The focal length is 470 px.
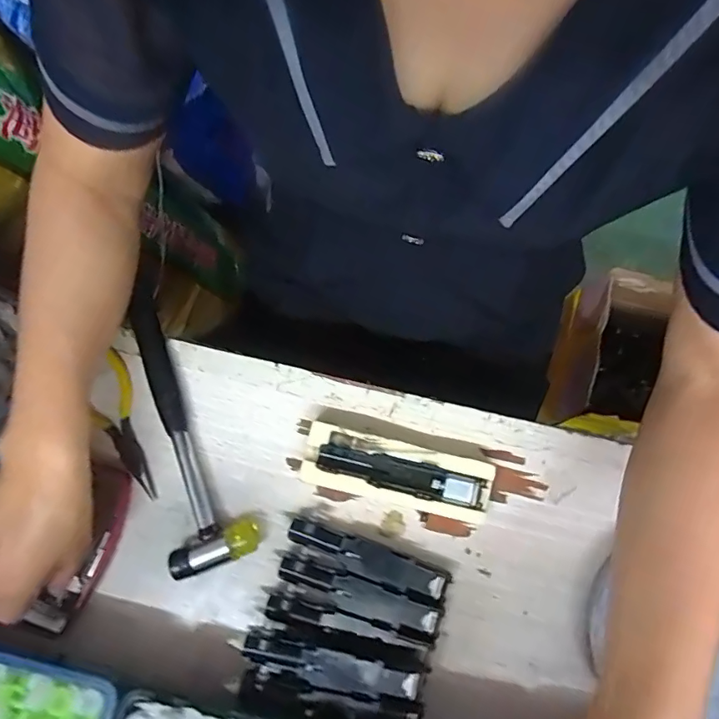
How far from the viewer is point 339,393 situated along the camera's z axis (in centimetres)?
38.0

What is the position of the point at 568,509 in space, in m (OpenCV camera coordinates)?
(0.159, 0.114, 0.360)

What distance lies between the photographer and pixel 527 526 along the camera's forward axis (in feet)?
1.182

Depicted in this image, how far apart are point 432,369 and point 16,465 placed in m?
0.355

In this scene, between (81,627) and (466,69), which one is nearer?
(466,69)

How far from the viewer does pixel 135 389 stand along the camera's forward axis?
0.381m

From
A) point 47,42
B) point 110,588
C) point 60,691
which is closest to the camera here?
point 47,42

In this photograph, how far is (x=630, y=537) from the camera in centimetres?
26.6

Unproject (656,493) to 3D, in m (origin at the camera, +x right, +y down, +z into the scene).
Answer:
(0.164, 0.074, 0.263)

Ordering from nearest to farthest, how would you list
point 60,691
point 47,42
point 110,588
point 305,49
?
point 305,49 → point 47,42 → point 60,691 → point 110,588

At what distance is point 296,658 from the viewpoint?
12.27 inches

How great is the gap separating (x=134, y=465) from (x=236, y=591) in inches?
4.89

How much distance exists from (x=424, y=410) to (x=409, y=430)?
2.0 cm

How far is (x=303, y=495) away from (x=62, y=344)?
0.642 feet

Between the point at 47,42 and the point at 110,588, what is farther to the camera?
the point at 110,588

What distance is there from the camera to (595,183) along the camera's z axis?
0.244 metres

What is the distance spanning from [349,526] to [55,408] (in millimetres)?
213

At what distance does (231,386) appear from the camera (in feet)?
1.251

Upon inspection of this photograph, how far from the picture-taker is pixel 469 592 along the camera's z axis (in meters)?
0.350

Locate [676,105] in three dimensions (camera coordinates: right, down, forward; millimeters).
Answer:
(130, -104, 194)

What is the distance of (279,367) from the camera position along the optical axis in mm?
385

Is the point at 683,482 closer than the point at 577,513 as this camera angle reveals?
Yes

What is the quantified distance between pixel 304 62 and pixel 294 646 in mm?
342
